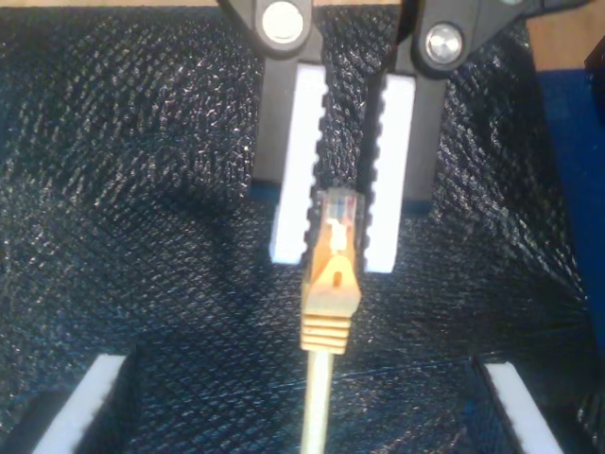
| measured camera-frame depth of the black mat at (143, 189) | 0.470 m |
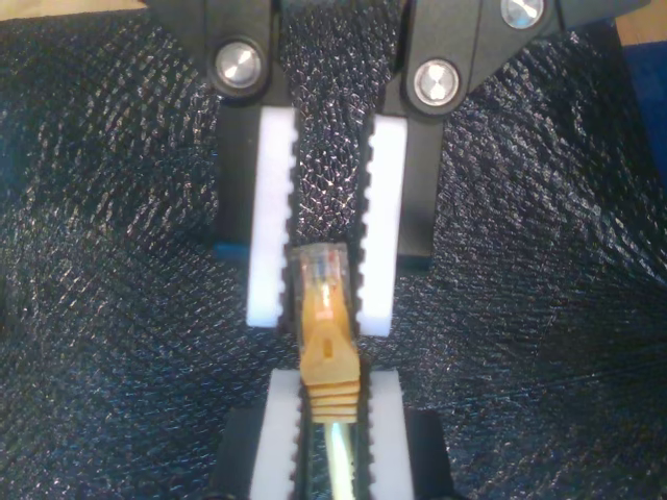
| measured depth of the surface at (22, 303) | 0.439 m |
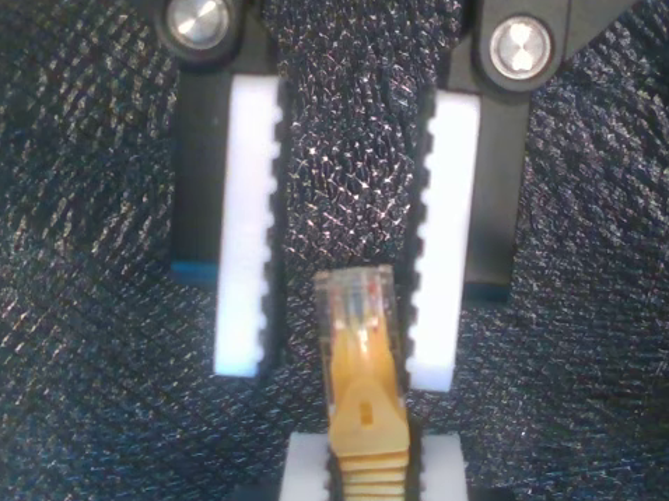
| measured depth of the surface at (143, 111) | 0.486 m |
